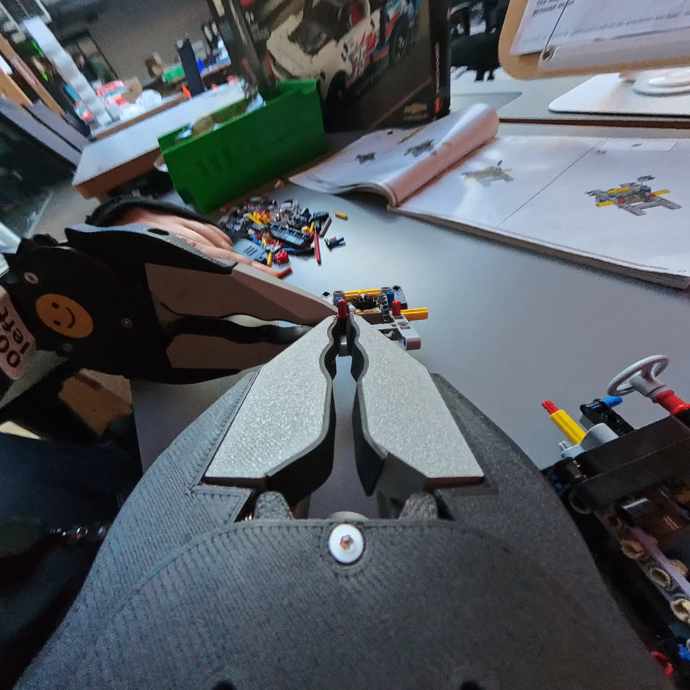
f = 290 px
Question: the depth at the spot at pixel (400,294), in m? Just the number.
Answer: 0.186

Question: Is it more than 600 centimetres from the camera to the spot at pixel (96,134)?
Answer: no

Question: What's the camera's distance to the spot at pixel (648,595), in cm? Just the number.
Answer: 9.6

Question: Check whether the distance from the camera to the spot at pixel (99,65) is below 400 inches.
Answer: yes

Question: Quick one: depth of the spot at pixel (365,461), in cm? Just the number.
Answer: 7.6

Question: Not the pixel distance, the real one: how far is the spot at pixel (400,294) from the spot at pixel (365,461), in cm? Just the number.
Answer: 13.1

